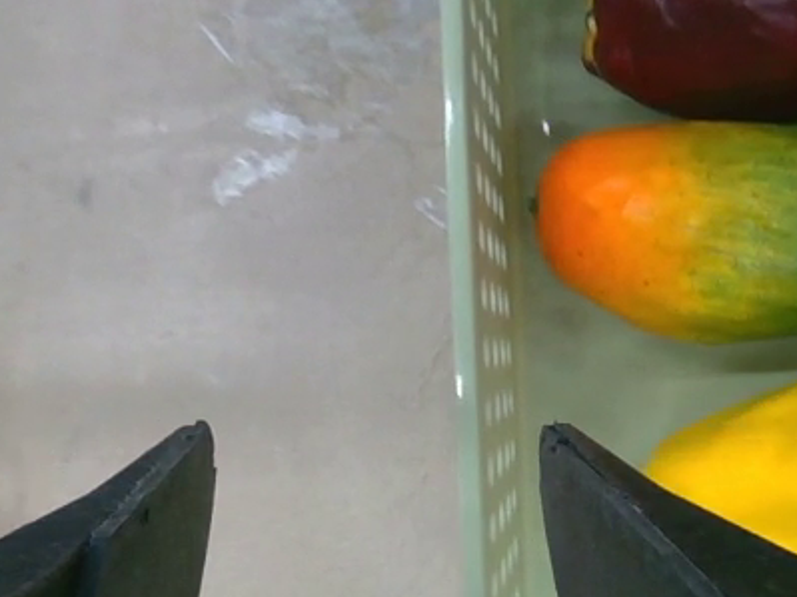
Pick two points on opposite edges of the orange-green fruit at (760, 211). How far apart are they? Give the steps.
True size ≈ 5.7 cm
Edges: (760, 124), (760, 338)
Size in the image = 338 − 124 = 214 px
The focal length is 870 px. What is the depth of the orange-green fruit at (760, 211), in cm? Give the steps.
Distance from the camera = focal length × true size / size in the image = 870 × 5.7 / 214 = 23.2 cm
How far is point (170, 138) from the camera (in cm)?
31.9
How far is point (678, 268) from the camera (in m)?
0.227
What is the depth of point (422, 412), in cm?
29.5
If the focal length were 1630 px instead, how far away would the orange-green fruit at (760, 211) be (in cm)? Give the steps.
Distance from the camera = focal length × true size / size in the image = 1630 × 5.7 / 214 = 43.4 cm
